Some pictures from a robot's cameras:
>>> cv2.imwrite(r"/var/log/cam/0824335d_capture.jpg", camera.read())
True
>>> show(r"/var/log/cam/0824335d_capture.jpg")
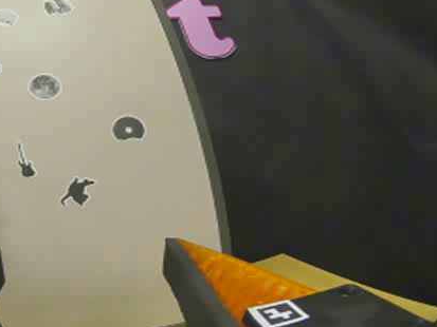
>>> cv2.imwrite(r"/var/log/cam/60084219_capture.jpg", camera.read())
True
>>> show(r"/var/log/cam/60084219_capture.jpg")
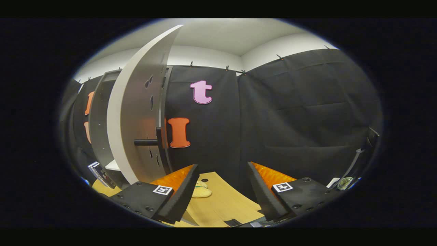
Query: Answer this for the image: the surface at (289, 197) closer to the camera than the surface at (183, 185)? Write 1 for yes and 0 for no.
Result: 1
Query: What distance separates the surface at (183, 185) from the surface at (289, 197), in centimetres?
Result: 9.8 cm
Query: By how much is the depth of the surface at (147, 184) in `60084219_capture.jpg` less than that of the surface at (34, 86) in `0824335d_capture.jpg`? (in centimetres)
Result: 33.2 cm
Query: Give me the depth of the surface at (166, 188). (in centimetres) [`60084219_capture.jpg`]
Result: 7.5 cm
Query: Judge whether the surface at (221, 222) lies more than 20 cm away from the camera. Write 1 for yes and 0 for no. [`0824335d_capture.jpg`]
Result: 1
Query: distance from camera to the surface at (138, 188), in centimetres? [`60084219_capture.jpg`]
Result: 6.4 cm
